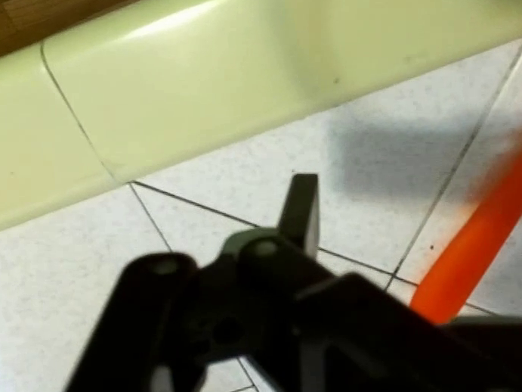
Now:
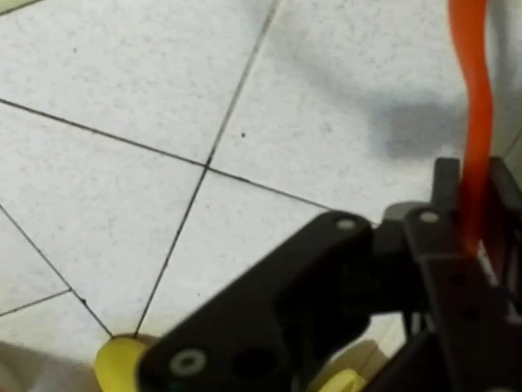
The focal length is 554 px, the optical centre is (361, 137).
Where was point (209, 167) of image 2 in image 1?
[396, 276]
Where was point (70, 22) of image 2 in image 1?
[293, 147]
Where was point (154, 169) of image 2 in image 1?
hidden
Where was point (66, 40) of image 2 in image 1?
[287, 162]
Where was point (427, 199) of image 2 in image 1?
out of view
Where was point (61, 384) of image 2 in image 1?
out of view
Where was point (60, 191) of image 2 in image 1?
hidden
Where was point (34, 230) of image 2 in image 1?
hidden
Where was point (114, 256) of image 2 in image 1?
hidden
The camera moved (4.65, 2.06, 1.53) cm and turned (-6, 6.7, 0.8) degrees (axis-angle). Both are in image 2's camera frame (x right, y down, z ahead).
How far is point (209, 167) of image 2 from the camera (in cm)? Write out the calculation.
Same point in image 1: (396, 276)
Lens distortion: small
With the camera's turn undone = (396, 276) rotated by (6, -6.7, -0.8) degrees = (333, 216)
Disparity in x = 333 - 209 = 124 px
Pixels from centre = 333 - 361 = -28 px
Depth = (focal length * move right - pixels from centre * move ahead) / disparity = (554 * 4.65 - (-28) * 1.53) / 124 = (2576.1 - (-42.84)) / 124 = 2618.94 / 124 = 21.1 cm
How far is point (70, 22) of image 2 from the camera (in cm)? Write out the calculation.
Same point in image 1: (293, 147)
Lens distortion: small
With the camera's turn undone = (293, 147) rotated by (6, -6.7, -0.8) degrees = (225, 90)
Disparity in x = 225 - 70 = 155 px
Pixels from centre = 225 - 361 = -136 px
Depth = (focal length * move right - pixels from centre * move ahead) / disparity = (554 * 4.65 - (-136) * 1.53) / 155 = (2576.1 - (-208.08)) / 155 = 2784.18 / 155 = 18.0 cm
